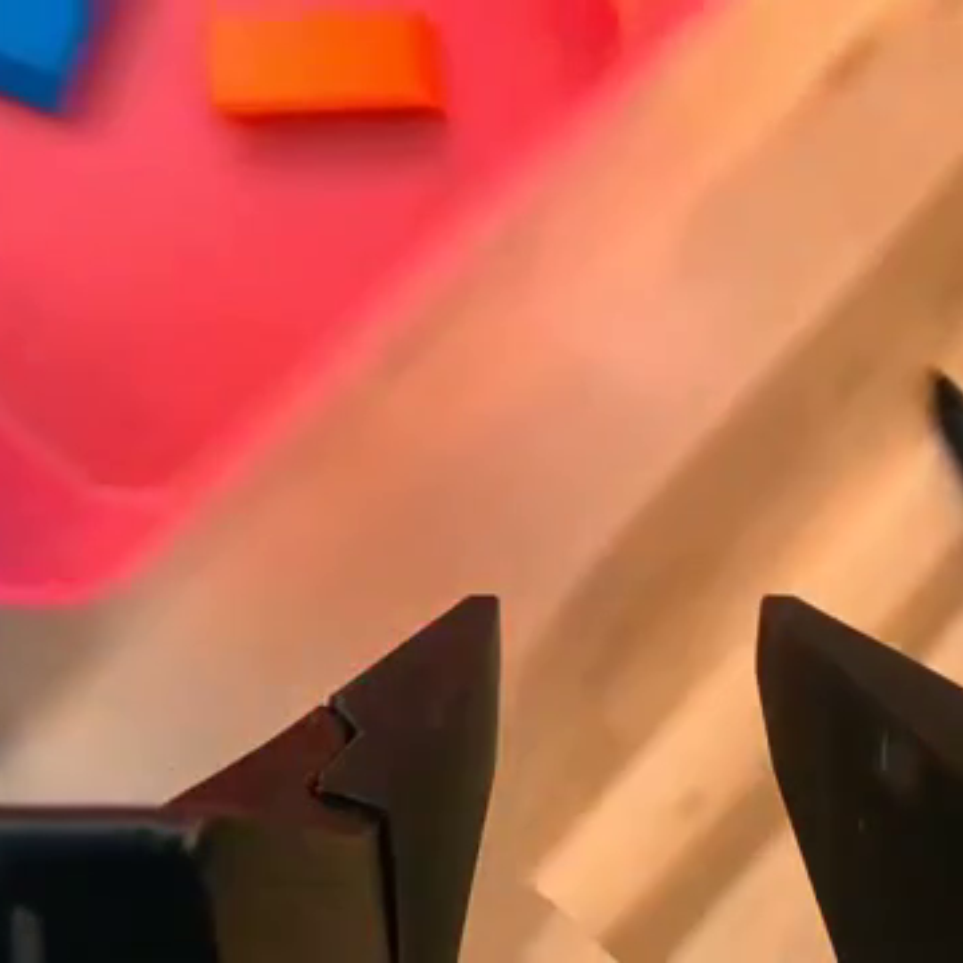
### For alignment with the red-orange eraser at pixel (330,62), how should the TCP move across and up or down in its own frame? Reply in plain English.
Go 6.0 centimeters left and 7.8 centimeters up.

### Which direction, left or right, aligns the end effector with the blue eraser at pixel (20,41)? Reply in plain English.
Left, that's it.

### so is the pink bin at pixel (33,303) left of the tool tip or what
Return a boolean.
true

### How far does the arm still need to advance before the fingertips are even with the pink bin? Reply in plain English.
8.4 centimeters more.

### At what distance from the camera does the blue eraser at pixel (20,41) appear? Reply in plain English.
I'd say 16.7 centimeters.

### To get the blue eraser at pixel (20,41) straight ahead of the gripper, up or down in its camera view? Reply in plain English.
Up, as the camera sees it.

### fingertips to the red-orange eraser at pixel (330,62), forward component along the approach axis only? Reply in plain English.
10.5 centimeters from the fingertips.

